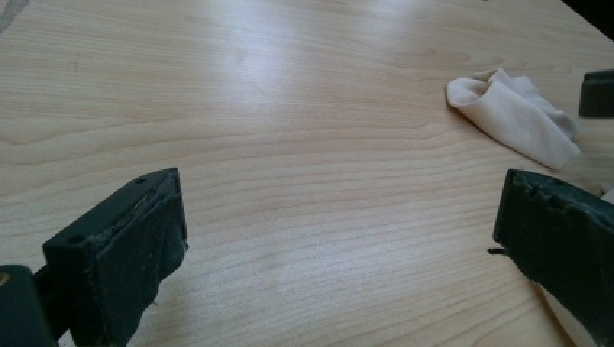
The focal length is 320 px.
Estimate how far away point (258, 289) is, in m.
0.12
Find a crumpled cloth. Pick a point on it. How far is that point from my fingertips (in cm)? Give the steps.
Where the fingertips would meet: pixel (333, 194), depth ≈ 11.4 cm
Crumpled cloth: pixel (517, 120), depth ≈ 23.4 cm
Ahead = object depth - fingertip depth = 23.4 - 11.4 = 12.0 cm
Right of the fingertips ≈ 14.8 cm
Down from the fingertips ≈ -4.7 cm
Total distance = √(ahead² + right² + down²) = √(12.0² + 14.8² + (-4.7)²) = 19.6 cm
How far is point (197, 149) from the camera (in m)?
0.15
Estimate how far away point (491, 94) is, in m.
0.23
